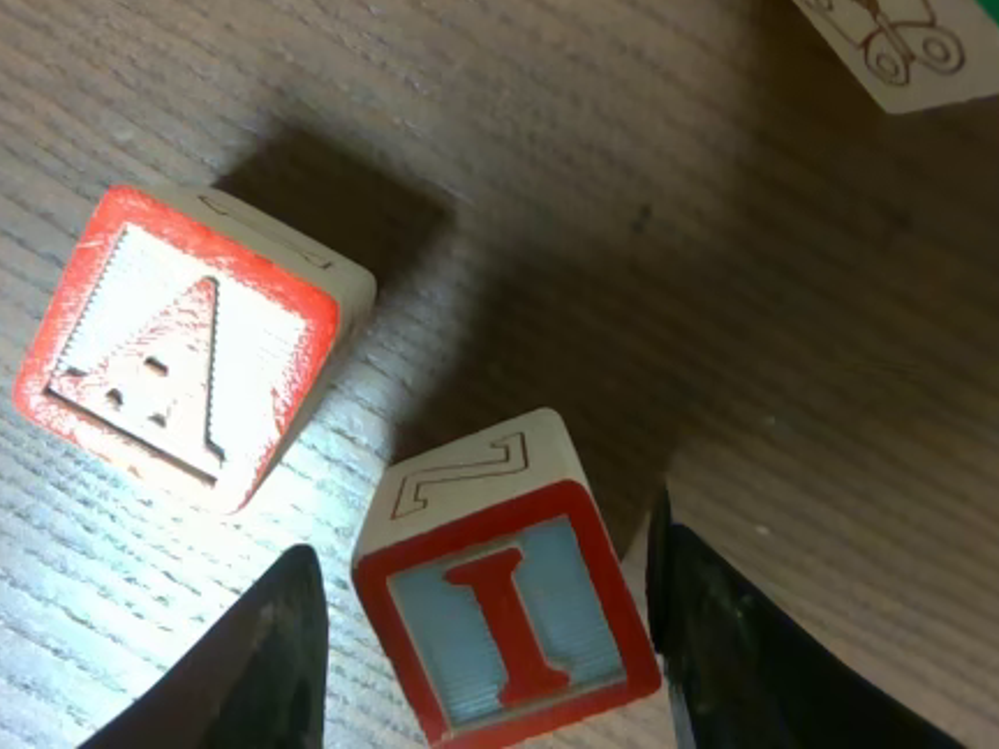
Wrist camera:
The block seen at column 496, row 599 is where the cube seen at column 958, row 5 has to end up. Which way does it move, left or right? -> Left
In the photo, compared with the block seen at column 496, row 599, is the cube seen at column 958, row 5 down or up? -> Up
